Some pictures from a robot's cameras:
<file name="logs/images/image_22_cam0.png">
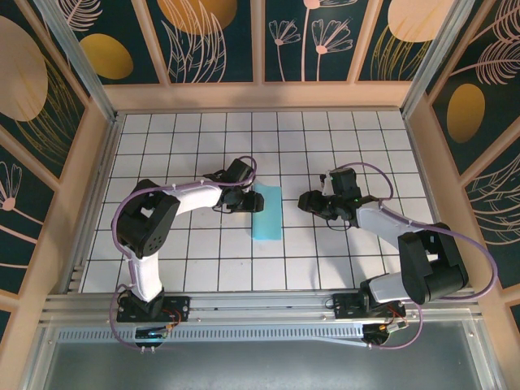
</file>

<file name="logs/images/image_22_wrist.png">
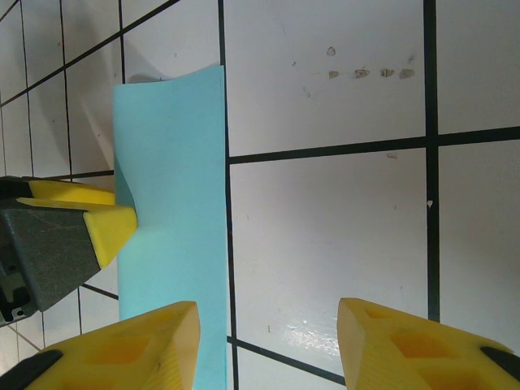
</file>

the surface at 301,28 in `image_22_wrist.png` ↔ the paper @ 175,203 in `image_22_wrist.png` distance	123 mm.
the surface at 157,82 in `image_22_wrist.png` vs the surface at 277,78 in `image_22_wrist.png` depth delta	56 mm.
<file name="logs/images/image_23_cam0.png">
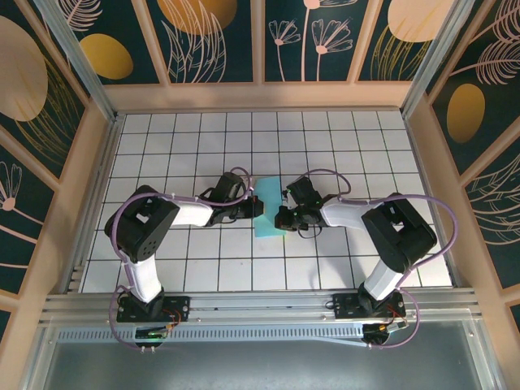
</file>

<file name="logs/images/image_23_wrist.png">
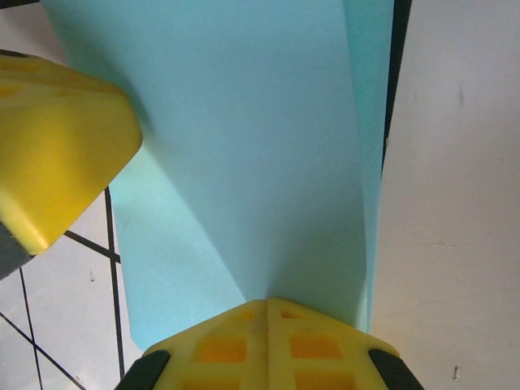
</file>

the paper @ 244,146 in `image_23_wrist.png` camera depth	79 mm.
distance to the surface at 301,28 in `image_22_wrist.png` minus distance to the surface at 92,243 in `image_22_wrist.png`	-36 mm.
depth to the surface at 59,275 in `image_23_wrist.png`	170 mm.
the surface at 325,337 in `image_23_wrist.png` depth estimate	70 mm.
